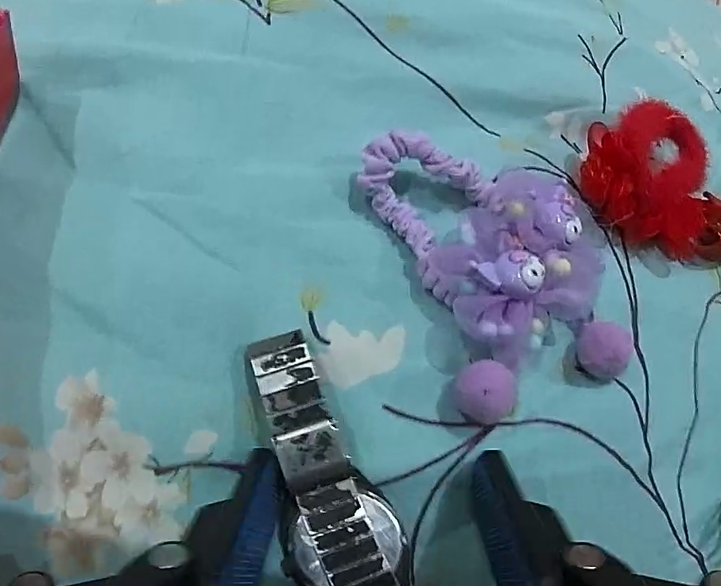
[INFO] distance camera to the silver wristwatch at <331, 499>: 10.6 cm
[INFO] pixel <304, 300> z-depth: 12.8 cm
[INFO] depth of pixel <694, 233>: 14.9 cm
